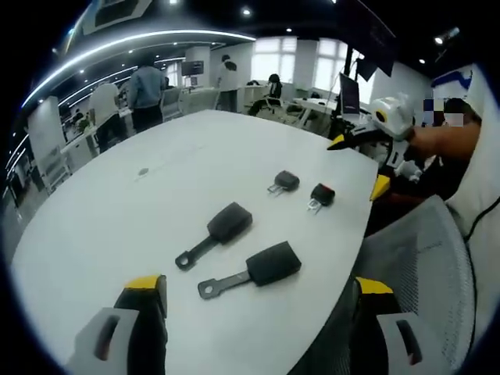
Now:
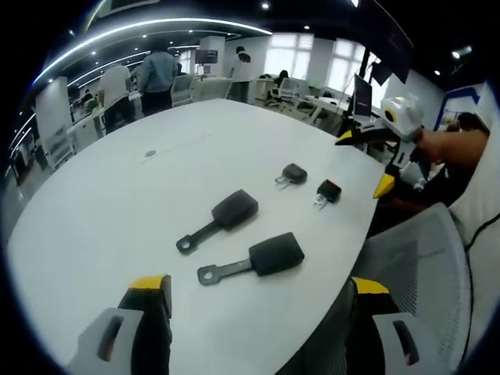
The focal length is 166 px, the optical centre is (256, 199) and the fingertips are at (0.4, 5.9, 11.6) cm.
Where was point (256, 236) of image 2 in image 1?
[252, 247]
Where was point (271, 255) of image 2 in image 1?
[268, 266]
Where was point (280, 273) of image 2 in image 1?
[278, 282]
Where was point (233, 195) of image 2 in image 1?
[227, 209]
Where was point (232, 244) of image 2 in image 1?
[229, 257]
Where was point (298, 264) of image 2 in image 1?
[296, 272]
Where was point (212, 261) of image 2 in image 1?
[211, 275]
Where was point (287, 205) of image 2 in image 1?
[281, 213]
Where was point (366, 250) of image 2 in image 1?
[365, 250]
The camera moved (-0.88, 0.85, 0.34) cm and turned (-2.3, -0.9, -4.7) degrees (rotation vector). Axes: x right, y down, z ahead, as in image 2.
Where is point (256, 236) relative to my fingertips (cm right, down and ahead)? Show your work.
Same point in image 1: (252, 247)
Lens distortion: small
Corrected for the turn = (252, 247) rotated by (2.3, 0.9, 4.7) degrees = (251, 239)
Shift in x = 251 - 256 = -5 px, too small to triangulate
Estimated depth ~ 27.4 cm
Right of the camera = (x - centre x) * depth / focal length = (256 - 256) * 27.4 / 166 = 0.0 cm
Down from the camera = (y - centre y) * depth / focal length = (236 - 199) * 27.4 / 166 = 6.1 cm
Offset = (right, down, depth) - fingertips = (0.0, 6.1, 27.4) - (0.4, 5.9, 11.6) = (-0.4, 0.2, 15.8) cm
Between the fingers? no
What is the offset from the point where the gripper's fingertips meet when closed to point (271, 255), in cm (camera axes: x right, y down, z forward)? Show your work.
Same point in image 1: (268, 266)
Lens distortion: small
Corrected for the turn = (268, 266) rotated by (2.3, 0.9, 4.7) degrees = (265, 259)
Shift in x = 265 - 271 = -6 px, too small to triangulate
Estimated depth ~ 22.6 cm
Right of the camera ~ 2.2 cm
Down from the camera ~ 8.1 cm
Offset = (right, down, depth) - fingertips = (2.2, 8.1, 22.6) - (0.4, 5.9, 11.6) = (1.8, 2.2, 11.0) cm
Between the fingers? no
